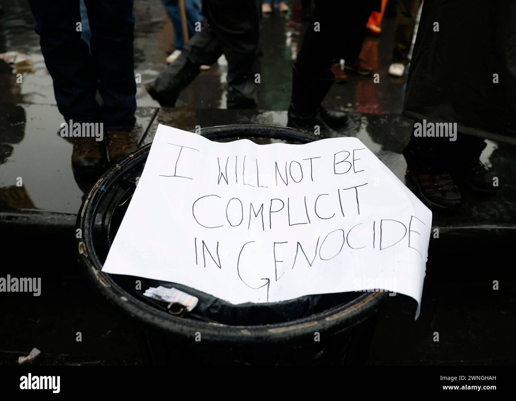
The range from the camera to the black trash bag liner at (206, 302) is 1.163 metres.
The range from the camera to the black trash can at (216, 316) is 1.170 metres.
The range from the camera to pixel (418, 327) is 1.803 metres.
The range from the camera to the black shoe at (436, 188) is 1.746 metres.
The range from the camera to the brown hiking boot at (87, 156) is 1.793 metres.
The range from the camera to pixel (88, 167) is 1.789 metres.
